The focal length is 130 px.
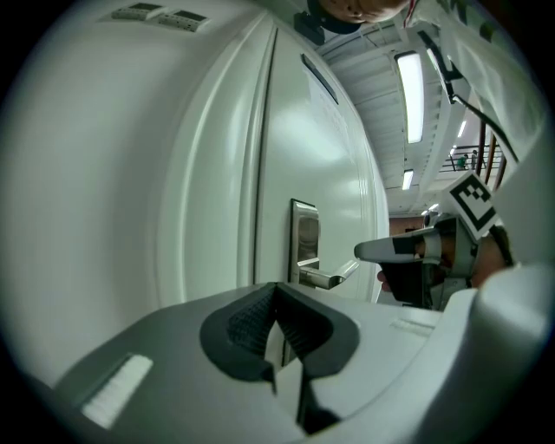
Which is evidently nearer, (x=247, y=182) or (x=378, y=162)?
(x=247, y=182)

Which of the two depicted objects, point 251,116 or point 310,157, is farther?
point 310,157

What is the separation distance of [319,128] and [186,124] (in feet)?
1.092

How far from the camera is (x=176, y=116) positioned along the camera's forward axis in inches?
3.24

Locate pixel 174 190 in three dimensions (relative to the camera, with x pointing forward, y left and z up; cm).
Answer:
(8.5, 8.0, 2.4)

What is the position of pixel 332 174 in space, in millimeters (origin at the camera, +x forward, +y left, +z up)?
(328, -149, 127)

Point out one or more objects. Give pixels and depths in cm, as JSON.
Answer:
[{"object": "plate", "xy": [303, 236], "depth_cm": 20.9}]

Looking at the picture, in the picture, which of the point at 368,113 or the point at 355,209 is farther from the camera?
the point at 368,113

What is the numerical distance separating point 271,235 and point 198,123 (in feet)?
0.507

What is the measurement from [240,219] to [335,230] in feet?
0.855

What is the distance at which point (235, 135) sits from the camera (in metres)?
0.135

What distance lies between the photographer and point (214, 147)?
0.114m

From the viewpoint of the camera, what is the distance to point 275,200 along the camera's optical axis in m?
0.184

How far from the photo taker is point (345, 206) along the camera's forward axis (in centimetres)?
38.4

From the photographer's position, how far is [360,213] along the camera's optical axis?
523 millimetres

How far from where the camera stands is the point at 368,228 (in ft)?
2.172

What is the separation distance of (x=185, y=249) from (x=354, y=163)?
0.665 metres

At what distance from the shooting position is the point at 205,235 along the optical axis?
109 mm
